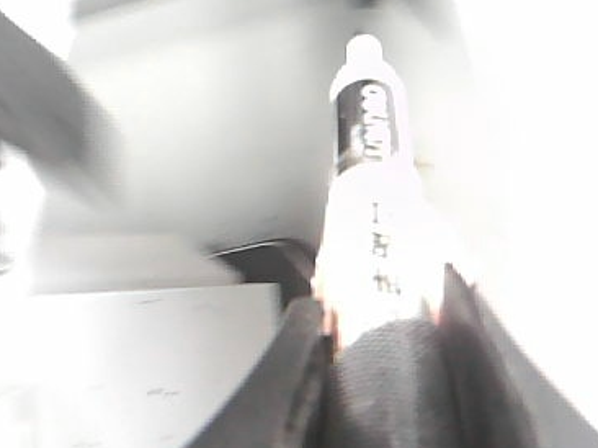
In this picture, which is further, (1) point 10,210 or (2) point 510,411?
(1) point 10,210

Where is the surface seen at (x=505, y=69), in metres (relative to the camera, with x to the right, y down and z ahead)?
(0.116, -0.086, 0.438)

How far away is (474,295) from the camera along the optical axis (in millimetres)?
112

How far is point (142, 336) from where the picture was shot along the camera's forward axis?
2.459 ft

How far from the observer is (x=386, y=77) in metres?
0.164

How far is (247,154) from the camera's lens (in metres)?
1.212

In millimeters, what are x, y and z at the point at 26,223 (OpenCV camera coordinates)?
(-184, -2, 576)

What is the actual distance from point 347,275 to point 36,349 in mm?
567

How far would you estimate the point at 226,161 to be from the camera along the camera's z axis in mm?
1217

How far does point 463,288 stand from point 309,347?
26mm

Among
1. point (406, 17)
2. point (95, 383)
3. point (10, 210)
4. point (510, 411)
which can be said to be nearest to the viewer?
point (510, 411)

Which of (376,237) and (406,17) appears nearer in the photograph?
(376,237)

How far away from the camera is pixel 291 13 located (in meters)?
1.255

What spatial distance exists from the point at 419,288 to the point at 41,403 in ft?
1.872

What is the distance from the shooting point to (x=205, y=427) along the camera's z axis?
0.272 ft

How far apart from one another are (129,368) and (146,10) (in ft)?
2.541

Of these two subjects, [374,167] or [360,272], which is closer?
[360,272]

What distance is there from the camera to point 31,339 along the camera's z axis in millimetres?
637

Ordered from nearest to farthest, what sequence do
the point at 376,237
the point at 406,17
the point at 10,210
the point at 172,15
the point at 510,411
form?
the point at 510,411
the point at 376,237
the point at 10,210
the point at 406,17
the point at 172,15

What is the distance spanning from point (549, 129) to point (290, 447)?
14.06 inches

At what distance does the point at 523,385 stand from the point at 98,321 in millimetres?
654

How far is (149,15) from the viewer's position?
1.325 m

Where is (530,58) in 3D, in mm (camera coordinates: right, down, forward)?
(124, -88, 417)
